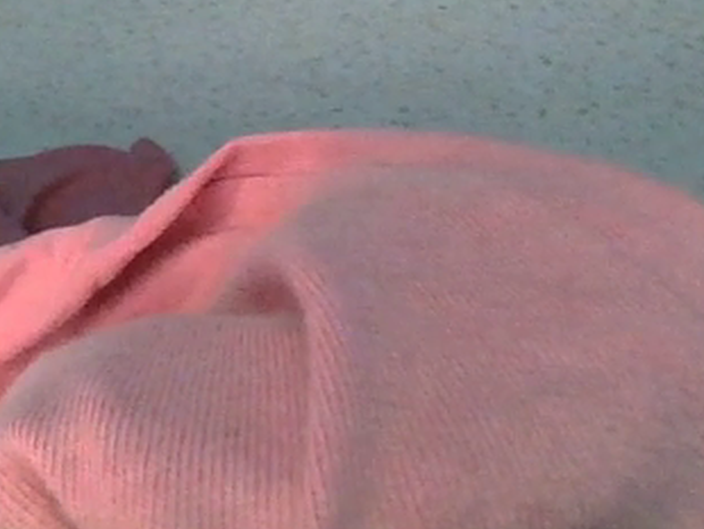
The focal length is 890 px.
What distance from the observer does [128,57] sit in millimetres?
557

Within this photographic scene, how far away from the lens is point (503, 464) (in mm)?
74

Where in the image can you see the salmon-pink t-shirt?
(425, 350)

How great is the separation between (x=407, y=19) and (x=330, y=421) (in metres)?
0.463

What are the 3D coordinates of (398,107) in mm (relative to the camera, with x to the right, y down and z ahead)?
(25, -86, 487)

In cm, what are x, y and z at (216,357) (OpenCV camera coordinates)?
(-1.2, 0.8, 7.9)

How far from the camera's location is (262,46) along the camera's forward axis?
0.530 meters

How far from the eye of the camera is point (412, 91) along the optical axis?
0.489m

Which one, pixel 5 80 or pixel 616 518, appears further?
pixel 5 80

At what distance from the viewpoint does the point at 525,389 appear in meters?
0.081

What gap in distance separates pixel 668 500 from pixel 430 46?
442 millimetres

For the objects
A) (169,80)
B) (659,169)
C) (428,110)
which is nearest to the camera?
(659,169)

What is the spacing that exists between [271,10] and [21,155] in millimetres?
185

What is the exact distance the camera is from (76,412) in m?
0.071

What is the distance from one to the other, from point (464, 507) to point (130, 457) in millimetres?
26

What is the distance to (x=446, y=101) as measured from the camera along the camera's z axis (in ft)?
1.576

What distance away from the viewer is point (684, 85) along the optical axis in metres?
0.450

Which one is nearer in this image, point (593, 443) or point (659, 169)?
point (593, 443)
